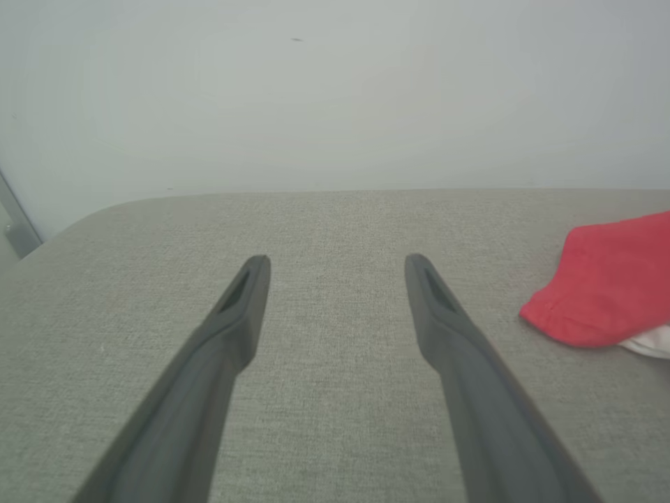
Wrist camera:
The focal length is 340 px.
(1) Tell me the distance from the viewpoint to the spot at (x=173, y=33).
Solution: roughly 488 mm
(2) Is the spot at (x=358, y=367) farther from the camera than the spot at (x=366, y=121), or is it the other way around?
Solution: the spot at (x=366, y=121)
(3) So how far is the spot at (x=366, y=121) from the spot at (x=485, y=80)?
Solution: roughly 184 mm
(4) Please report how much more distance separates the camera from the spot at (x=514, y=332) than from the spot at (x=629, y=456).
Solution: roughly 60 mm
(5) distance camera the spot at (x=335, y=420)
Solution: roughly 182 mm
(6) How far is the spot at (x=514, y=332) located from the spot at (x=358, y=367)?
Solution: roughly 103 mm
